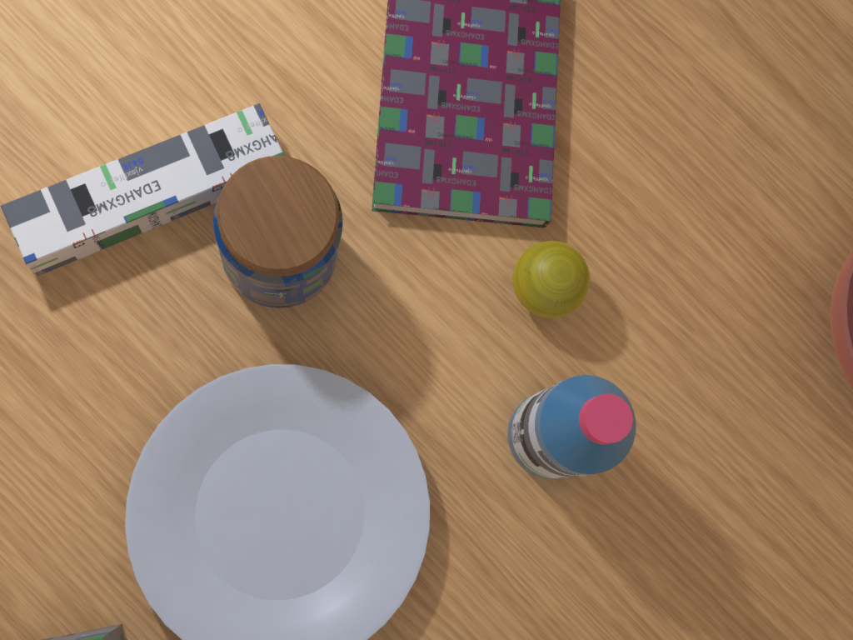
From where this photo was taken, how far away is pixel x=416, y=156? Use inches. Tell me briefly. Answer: Roughly 30.7 inches.
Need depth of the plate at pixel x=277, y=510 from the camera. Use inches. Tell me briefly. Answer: That's 29.0 inches.
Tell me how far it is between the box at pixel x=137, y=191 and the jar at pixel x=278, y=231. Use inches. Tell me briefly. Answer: It's about 5.1 inches.
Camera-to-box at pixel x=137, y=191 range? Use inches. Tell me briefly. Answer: 28.8 inches from the camera.
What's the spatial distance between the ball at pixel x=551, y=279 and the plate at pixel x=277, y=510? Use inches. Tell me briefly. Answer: About 10.0 inches.
